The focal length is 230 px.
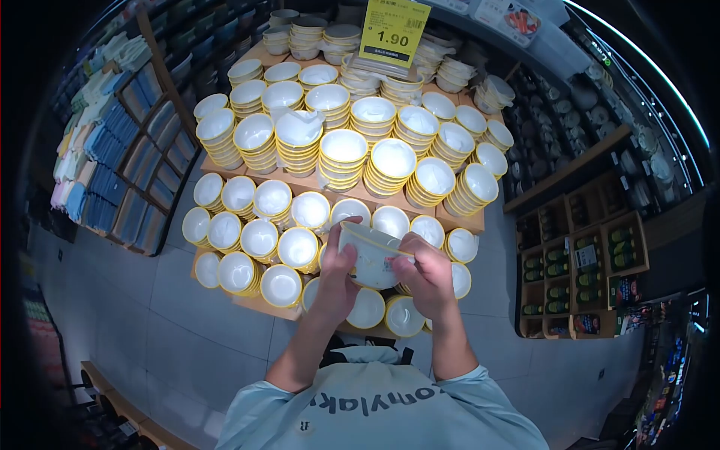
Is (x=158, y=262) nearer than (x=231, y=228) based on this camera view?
No

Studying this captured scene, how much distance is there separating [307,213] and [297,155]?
20.2 cm

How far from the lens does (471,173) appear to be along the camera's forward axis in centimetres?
60.8

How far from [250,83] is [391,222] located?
2.109 ft

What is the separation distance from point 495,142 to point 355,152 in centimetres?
47.3

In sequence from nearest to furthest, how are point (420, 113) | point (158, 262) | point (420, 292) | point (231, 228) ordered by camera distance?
1. point (420, 292)
2. point (420, 113)
3. point (231, 228)
4. point (158, 262)

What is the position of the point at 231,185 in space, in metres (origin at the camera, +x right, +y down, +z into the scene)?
(-0.435, -0.171, 0.605)

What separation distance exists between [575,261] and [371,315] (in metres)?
1.773

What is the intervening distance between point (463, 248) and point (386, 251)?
0.583 meters

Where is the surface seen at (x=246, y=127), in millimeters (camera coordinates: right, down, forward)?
(-328, -297, 487)

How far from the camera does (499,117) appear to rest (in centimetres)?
67.2

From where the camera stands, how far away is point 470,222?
0.730m

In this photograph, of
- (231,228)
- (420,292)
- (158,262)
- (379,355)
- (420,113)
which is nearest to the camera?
(420,292)

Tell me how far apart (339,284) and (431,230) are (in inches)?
20.17

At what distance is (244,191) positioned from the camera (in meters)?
0.615

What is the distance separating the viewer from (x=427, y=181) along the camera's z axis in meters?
0.642

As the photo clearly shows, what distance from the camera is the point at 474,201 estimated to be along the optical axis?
582 mm

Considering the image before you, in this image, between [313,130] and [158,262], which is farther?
[158,262]

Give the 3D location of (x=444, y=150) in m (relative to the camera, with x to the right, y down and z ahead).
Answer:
(0.202, -0.247, 0.575)

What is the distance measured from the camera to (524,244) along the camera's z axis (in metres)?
1.971

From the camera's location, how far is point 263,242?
25.28 inches

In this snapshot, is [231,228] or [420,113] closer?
[420,113]

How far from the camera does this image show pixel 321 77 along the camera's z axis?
0.597 meters
